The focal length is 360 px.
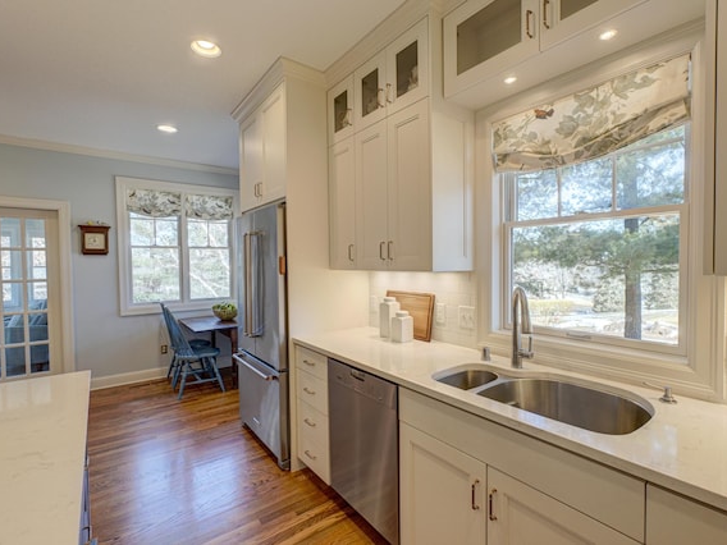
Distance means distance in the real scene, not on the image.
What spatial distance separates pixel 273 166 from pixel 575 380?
2.17 meters

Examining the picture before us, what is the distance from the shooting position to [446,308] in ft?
7.10

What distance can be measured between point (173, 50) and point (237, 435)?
8.90ft

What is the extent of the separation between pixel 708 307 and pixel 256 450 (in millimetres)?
2735

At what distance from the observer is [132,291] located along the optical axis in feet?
13.8

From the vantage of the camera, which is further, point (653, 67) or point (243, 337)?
point (243, 337)

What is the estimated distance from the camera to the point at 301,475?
7.83ft

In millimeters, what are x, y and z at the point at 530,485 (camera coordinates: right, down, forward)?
(515, 656, 1102)

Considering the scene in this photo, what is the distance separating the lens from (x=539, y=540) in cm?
108

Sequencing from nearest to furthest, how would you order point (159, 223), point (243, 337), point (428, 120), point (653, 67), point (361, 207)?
point (653, 67)
point (428, 120)
point (361, 207)
point (243, 337)
point (159, 223)

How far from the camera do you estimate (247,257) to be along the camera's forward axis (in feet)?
9.00

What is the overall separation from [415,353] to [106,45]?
8.03ft

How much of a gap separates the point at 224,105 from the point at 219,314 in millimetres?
2235

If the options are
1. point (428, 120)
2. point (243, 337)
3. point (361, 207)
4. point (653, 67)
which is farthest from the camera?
point (243, 337)

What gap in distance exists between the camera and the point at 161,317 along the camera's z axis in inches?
171

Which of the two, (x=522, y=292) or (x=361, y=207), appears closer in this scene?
(x=522, y=292)

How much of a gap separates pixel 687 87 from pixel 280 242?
81.1 inches

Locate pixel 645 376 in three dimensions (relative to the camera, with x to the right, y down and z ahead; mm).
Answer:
(1093, 404, 1372)

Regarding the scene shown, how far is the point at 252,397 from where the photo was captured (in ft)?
9.23

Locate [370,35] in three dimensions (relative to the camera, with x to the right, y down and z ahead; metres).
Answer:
(0.04, -1.33, 2.04)

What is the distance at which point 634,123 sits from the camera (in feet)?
4.55

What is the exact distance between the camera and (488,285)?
6.36 feet
